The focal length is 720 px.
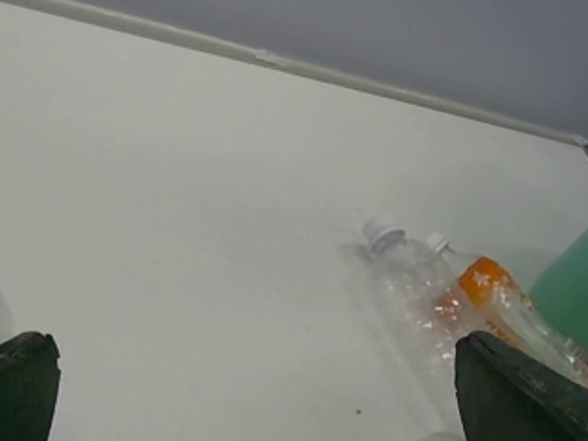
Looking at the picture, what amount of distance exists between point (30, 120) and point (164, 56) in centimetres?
17.4

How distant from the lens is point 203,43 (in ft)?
2.415

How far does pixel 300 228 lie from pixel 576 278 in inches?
9.97

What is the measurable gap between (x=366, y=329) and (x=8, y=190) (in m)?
0.293

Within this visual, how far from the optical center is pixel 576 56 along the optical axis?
35.92 inches

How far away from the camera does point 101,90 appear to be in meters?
0.620

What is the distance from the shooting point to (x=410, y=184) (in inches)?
29.43

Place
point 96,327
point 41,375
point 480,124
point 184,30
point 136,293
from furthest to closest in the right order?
point 480,124, point 184,30, point 136,293, point 96,327, point 41,375

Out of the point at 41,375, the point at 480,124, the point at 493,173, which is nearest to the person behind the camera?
the point at 41,375

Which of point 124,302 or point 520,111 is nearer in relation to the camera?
point 124,302

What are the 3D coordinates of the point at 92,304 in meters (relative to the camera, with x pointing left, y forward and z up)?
(0.135, 0.478, -0.056)

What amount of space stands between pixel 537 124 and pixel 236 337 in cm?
63.6

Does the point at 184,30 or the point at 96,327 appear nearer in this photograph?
the point at 96,327

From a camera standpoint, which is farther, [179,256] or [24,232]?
[179,256]

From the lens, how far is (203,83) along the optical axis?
692mm

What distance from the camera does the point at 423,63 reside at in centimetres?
85.9

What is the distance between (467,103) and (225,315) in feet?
1.743

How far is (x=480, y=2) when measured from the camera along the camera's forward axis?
81.2 centimetres

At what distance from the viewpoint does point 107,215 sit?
533 millimetres

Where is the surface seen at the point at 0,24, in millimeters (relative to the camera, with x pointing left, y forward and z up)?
(249, 615, 166)

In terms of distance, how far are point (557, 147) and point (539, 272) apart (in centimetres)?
28.0

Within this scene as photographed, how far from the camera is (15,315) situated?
1.464ft

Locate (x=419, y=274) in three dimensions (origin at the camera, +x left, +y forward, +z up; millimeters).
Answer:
(-114, 654, -50)
